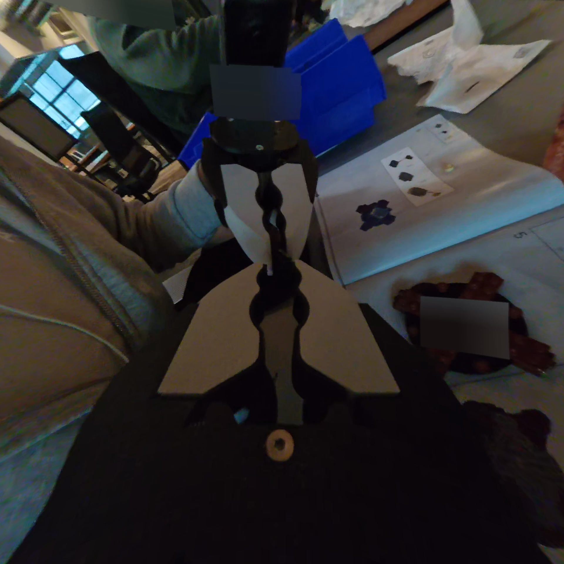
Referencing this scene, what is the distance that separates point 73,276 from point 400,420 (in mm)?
271

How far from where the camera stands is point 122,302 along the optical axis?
24.0 centimetres

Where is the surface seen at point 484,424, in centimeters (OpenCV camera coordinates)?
(11.5, 8.1, 13.4)

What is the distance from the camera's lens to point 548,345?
13.8 centimetres

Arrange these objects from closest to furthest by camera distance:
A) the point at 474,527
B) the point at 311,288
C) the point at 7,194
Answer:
the point at 474,527
the point at 311,288
the point at 7,194

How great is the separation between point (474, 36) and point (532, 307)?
1.294ft

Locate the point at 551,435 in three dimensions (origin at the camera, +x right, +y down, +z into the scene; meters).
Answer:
(0.137, 0.078, 0.121)

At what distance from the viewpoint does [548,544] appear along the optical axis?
0.105m

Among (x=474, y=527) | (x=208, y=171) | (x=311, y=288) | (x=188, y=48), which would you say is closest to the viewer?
(x=474, y=527)

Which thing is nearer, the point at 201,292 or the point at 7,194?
the point at 7,194

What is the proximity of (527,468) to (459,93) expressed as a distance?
14.62 inches

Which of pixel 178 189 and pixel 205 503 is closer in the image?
pixel 205 503

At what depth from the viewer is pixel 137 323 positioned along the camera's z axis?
248mm

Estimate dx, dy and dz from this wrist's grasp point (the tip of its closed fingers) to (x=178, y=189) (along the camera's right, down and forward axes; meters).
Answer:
(-0.134, -0.111, 0.166)

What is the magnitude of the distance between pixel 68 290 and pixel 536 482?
333 mm

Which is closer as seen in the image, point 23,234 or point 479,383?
point 479,383

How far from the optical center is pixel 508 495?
117 mm

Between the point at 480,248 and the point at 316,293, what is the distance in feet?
0.552

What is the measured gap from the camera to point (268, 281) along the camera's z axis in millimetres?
264

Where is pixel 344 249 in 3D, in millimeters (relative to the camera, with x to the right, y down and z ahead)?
(65, -34, 247)

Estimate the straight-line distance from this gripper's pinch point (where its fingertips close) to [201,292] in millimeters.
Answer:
198

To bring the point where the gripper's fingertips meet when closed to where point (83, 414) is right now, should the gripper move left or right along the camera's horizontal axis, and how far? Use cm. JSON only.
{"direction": "left", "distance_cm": 13.9}

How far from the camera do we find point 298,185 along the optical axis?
18.1cm

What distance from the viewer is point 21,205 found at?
20.1 centimetres

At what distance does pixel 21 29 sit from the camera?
153.02 inches

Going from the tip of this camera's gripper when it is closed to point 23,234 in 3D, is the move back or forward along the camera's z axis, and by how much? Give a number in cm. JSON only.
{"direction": "forward", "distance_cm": 5.4}

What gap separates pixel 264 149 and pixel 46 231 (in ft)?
0.647
